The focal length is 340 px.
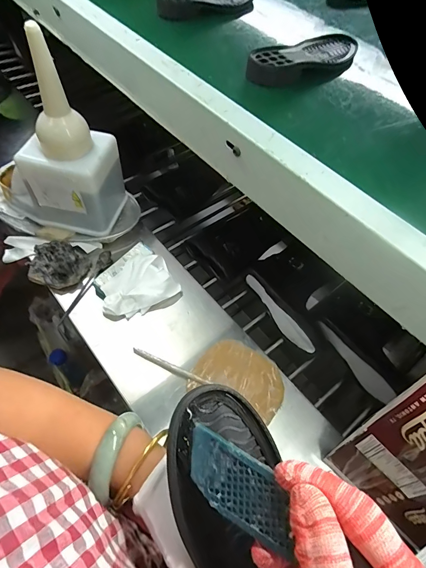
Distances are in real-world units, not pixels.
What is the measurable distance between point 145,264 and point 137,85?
16.36 inches

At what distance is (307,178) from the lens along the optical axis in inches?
14.81

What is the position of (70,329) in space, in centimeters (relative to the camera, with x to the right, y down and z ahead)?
(-43.9, 14.2, 104.0)

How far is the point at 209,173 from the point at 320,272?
1.268ft

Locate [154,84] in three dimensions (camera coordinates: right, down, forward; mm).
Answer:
(-129, -438, 741)

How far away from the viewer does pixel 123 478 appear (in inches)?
9.88

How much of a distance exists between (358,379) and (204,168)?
23.74 inches

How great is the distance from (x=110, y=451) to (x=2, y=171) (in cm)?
73.1

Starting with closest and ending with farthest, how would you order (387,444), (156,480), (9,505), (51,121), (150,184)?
(9,505), (156,480), (387,444), (51,121), (150,184)

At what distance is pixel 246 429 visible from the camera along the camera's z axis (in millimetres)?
247

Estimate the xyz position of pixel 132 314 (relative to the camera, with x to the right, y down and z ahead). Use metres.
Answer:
(-0.152, 0.057, 0.637)

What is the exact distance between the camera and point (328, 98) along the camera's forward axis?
0.491 metres

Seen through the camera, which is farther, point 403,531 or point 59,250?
point 59,250

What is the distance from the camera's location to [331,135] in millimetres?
439

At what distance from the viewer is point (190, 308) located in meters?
0.665

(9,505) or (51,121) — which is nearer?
(9,505)

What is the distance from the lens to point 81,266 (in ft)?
2.222

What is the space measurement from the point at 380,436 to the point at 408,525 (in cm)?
14.1

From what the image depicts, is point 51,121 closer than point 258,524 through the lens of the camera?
No

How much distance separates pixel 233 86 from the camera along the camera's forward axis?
50.6cm

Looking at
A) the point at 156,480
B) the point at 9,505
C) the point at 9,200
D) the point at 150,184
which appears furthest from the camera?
the point at 150,184

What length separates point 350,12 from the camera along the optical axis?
2.345 ft

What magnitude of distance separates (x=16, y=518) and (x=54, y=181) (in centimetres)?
58.0
